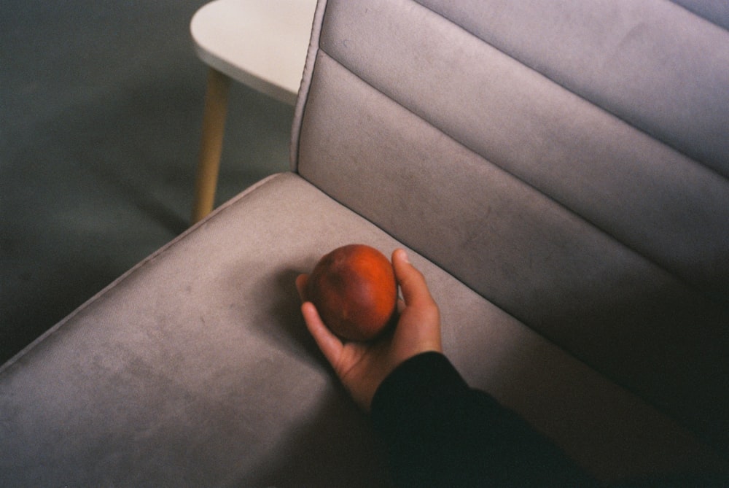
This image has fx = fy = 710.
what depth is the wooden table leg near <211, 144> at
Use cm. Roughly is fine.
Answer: 89cm
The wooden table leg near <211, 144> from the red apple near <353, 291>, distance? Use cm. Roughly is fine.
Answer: 41cm
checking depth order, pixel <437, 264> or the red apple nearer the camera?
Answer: the red apple
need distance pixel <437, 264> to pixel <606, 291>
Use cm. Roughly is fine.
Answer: 16cm
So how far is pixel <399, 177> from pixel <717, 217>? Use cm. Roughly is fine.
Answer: 27cm
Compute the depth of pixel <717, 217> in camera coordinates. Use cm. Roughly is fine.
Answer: 56cm
